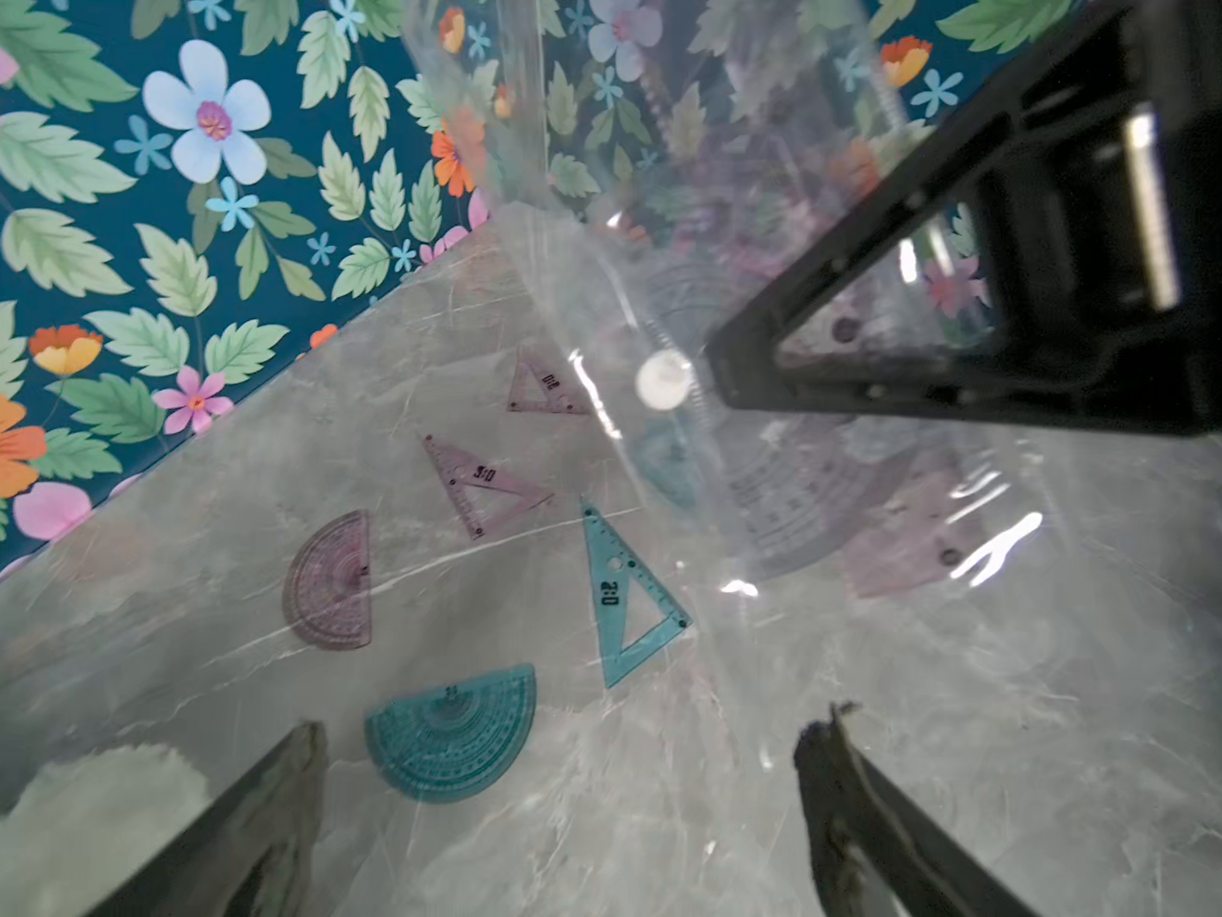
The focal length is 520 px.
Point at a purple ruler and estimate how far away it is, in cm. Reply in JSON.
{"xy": [464, 472], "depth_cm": 41.5}
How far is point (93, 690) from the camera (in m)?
0.32
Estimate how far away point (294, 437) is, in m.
0.44
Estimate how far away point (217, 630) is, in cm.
34.1
